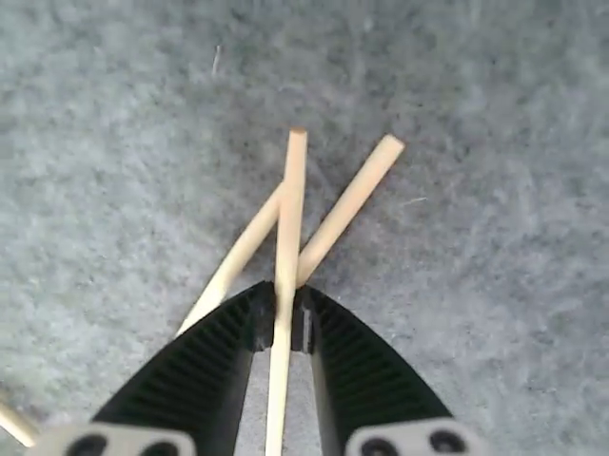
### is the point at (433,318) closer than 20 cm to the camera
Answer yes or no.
yes

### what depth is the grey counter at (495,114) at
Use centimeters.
10.6 cm

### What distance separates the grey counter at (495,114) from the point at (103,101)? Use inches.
3.8 in

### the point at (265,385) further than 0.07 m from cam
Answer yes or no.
yes

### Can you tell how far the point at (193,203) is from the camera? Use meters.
0.121 m

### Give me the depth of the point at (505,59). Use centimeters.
10.0 cm

